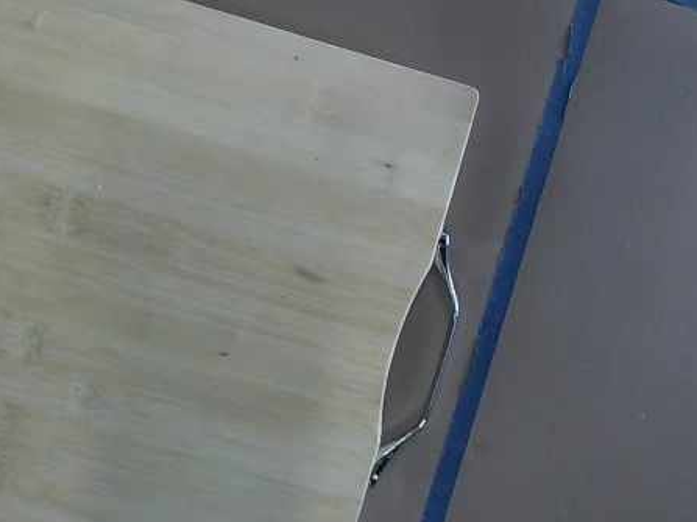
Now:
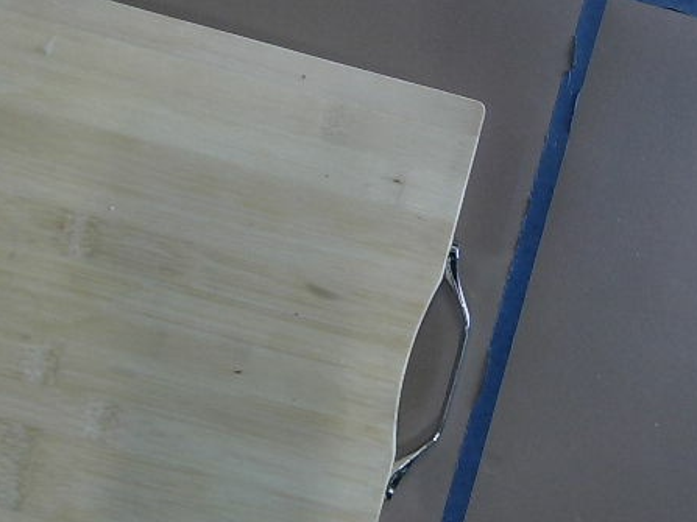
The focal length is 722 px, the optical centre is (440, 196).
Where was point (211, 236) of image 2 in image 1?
[199, 216]
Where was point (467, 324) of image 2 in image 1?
[455, 312]
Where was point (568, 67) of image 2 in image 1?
[563, 56]
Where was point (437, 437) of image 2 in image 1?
[423, 423]
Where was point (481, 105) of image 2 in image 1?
[474, 91]
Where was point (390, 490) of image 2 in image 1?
[374, 475]
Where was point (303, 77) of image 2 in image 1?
[295, 58]
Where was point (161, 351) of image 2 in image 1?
[146, 331]
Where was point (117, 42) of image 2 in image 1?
[108, 18]
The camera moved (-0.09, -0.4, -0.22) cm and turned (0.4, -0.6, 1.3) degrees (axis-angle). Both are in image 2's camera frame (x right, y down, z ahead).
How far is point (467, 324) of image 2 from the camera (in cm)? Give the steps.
Match in image 1: (455, 312)
Lens distortion: small
Without the rotation = (455, 312) rotated by (-0.4, 0.6, -1.3) degrees = (465, 317)
Parallax in y = 317 - 324 = -7 px, too small to triangulate
Depth by eye ~ 32.9 cm
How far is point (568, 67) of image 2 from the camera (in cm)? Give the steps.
Match in image 1: (563, 56)
Lens distortion: small
Without the rotation = (563, 56) rotated by (-0.4, 0.6, -1.3) degrees = (567, 58)
Parallax in y = 58 - 67 = -9 px, too small to triangulate
Depth by eye ~ 33.2 cm
